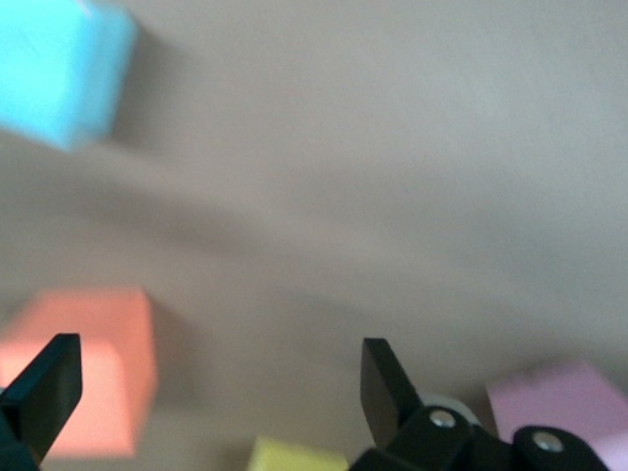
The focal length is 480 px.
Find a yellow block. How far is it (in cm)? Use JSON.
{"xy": [295, 453], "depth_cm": 30.9}
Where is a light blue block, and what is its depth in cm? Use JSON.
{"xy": [31, 55], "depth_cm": 19.4}
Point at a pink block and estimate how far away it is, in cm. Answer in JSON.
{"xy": [113, 322], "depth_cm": 24.8}
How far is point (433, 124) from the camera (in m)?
0.258
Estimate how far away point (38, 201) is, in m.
0.271
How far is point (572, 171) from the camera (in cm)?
26.4
